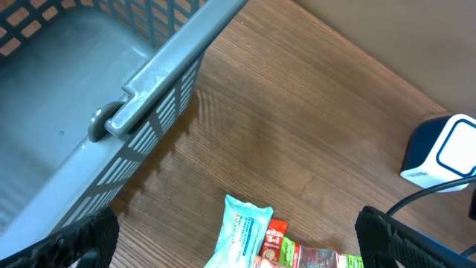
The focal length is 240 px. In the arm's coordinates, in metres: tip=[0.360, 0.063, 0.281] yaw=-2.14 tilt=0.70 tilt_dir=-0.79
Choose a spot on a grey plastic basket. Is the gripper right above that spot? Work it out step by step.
Grey plastic basket: at (88, 88)
Going straight down, the gripper lands at: (203, 197)
Error right in the picture ≈ -0.178 m
Error up in the picture ≈ 0.157 m
Picture right, in the arm's axes = (cos(yaw), sin(yaw)) = (cos(-2.14), sin(-2.14)) = (-0.539, -0.842)
Picture up, in the arm's axes = (-sin(yaw), cos(yaw)) = (0.842, -0.539)
Move = error right × picture right + error up × picture up = -0.178 × (-0.539, -0.842) + 0.157 × (0.842, -0.539) = (0.228, 0.065) m
New position = tip + move = (0.360, 0.063) + (0.228, 0.065) = (0.588, 0.128) m
Distance to move = √(0.228² + 0.065²) = 0.237 m
Lined up (within 0.02 m)? 0.237 ≥ 0.02, so no
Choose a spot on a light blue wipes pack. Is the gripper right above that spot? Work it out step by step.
Light blue wipes pack: at (242, 231)
Going straight down, the gripper lands at: (203, 197)
Error right in the picture ≈ 0.058 m
Error up in the picture ≈ -0.047 m
Picture right, in the arm's axes = (cos(yaw), sin(yaw)) = (cos(-2.14), sin(-2.14)) = (-0.539, -0.842)
Picture up, in the arm's axes = (-sin(yaw), cos(yaw)) = (0.842, -0.539)
Move = error right × picture right + error up × picture up = 0.058 × (-0.539, -0.842) + (-0.047) × (0.842, -0.539) = (-0.071, -0.024) m
New position = tip + move = (0.360, 0.063) + (-0.071, -0.024) = (0.289, 0.039) m
Distance to move = √((-0.071)² + (-0.024)²) = 0.075 m
Lined up (within 0.02 m)? 0.075 ≥ 0.02, so no
